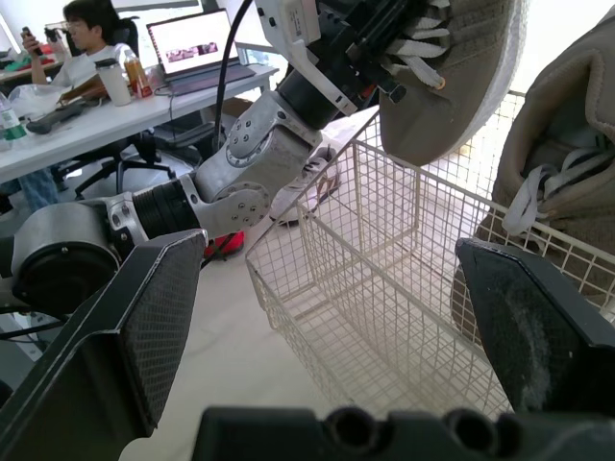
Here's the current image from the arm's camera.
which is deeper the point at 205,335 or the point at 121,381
The point at 205,335
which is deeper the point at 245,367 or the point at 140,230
The point at 245,367
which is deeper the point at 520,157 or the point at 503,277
The point at 520,157
